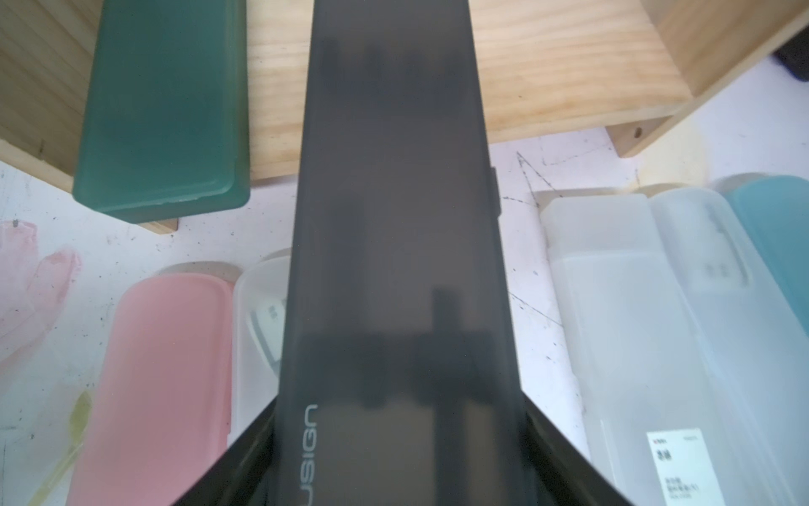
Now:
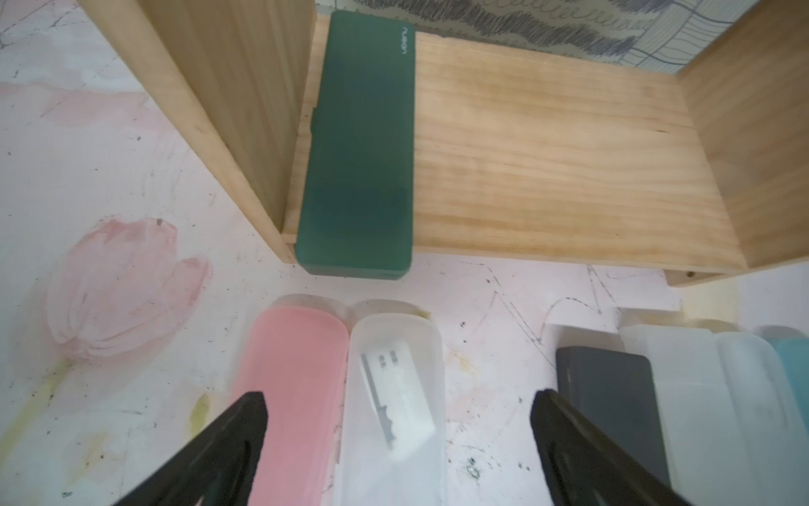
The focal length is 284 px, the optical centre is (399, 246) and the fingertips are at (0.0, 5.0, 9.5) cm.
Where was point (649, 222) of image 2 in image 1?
[561, 73]
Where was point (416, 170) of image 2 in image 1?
[256, 80]
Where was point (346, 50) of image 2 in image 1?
out of view
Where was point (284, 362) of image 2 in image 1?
[157, 337]
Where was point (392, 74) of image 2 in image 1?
out of view
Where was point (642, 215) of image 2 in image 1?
[551, 68]
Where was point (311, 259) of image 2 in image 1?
[99, 201]
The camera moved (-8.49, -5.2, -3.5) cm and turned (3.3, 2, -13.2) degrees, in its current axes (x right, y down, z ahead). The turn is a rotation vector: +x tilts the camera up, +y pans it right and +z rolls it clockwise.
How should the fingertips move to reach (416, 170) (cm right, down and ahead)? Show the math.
In image 1: (256, 80)
Lens distortion: small
Without the rotation = (256, 80) rotated by (-3.3, -2, 13.2) degrees = (288, 70)
Shift in x = 288 - 416 = -128 px
Pixels from centre = 288 - 399 = -111 px
Depth = (focal length × move right - pixels from centre × move ahead) / shift = (284 × (-8.49) - (-111) × (-3.5)) / (-128) = (-2411.16 - 388.5) / (-128) = -2799.66 / (-128) = 21.9 cm
Right of the camera ≈ 1.4 cm
Down from the camera ≈ -5.4 cm
Offset = (right, down, depth) - fingertips = (1.4, -5.4, 21.9) - (0.0, 5.0, 9.5) = (1.4, -10.4, 12.4) cm
Would the fingertips close on that exact spot? no
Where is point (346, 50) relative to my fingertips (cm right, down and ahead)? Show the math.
In image 1: out of view, so can't triangulate
Estimated depth ≈ 21.2 cm
Right of the camera ≈ -3.9 cm
Down from the camera ≈ -13.7 cm
Offset = (right, down, depth) - fingertips = (-3.9, -13.7, 21.2) - (0.0, 5.0, 9.5) = (-3.9, -18.7, 11.7) cm
Would the fingertips close on that exact spot? no
